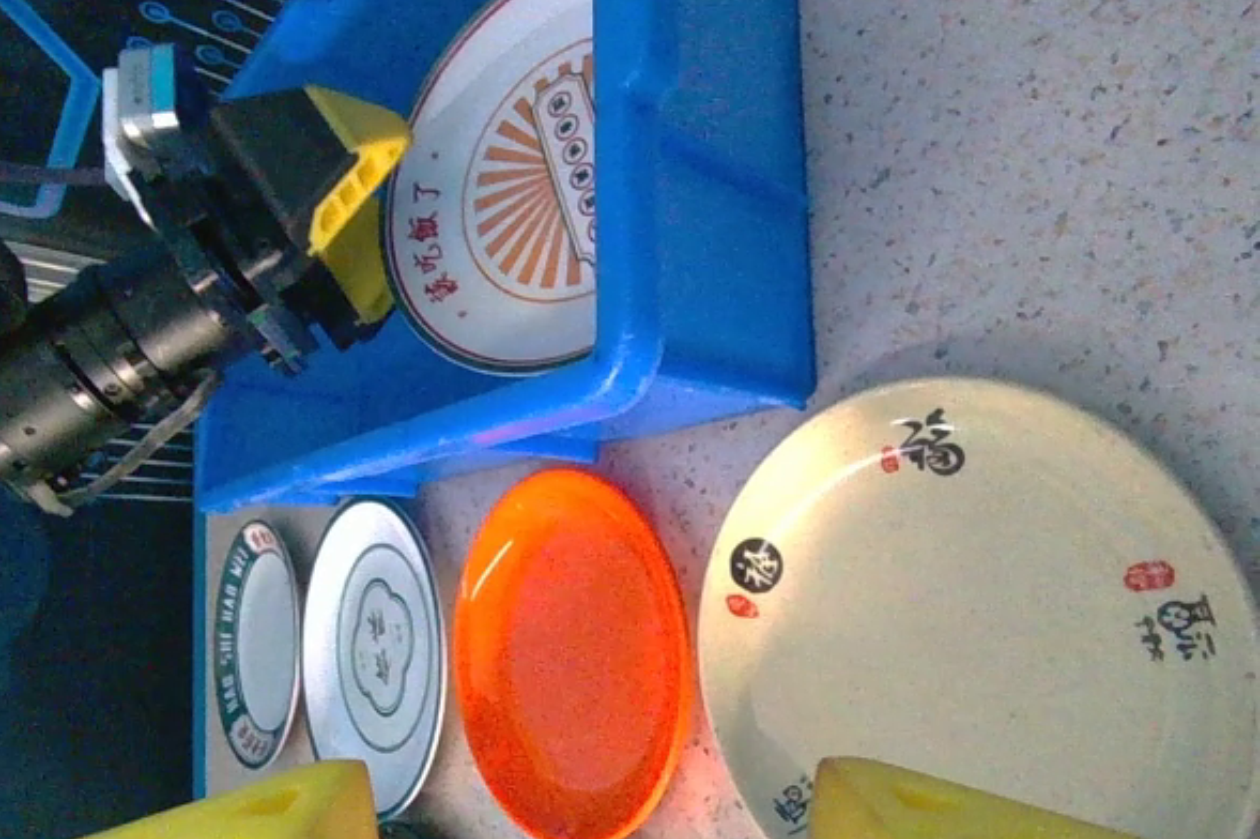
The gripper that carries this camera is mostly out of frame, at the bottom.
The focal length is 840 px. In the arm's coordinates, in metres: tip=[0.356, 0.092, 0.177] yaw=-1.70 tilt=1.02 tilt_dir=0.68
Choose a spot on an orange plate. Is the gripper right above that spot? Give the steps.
Orange plate: pixel (572, 653)
Where the gripper would land: (1126, 706)
Offset right in the image ≈ -0.205 m
Offset up in the image ≈ 0.010 m
Image right, in the arm's axes = (cos(yaw), sin(yaw)) = (cos(-1.70), sin(-1.70)) = (-0.129, -0.992)
Image up, in the arm's axes = (-sin(yaw), cos(yaw)) = (0.992, -0.129)
Move = offset right · image right + offset up · image up = -0.205 · (-0.129, -0.992) + 0.010 · (0.992, -0.129) = (0.036, 0.202) m
Goal = tip + move = (0.356, 0.092) + (0.036, 0.202) = (0.392, 0.294) m
Distance to move = √(0.036² + 0.202²) = 0.205 m
Lined up (within 0.02 m)? 0.205 ≥ 0.02, so no
